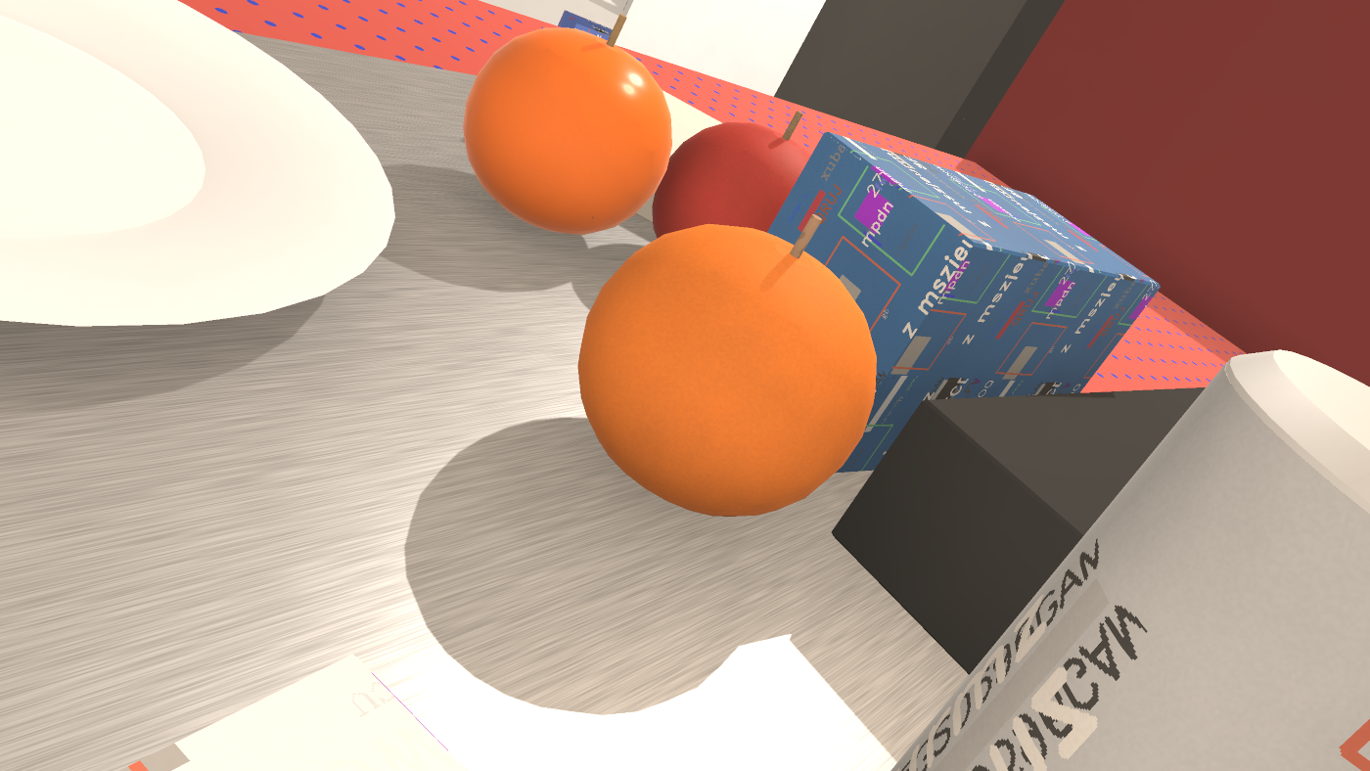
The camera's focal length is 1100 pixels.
What distance separates point column 205, row 46 from the camera?
1. 0.331 metres
2. 0.727 metres
1
Find the depth of point column 121, row 694.
1. 0.154 metres
2. 0.108 metres
1
quick q: point column 860, row 446 farther from cam than point column 936, row 443?
1. Yes
2. No
1
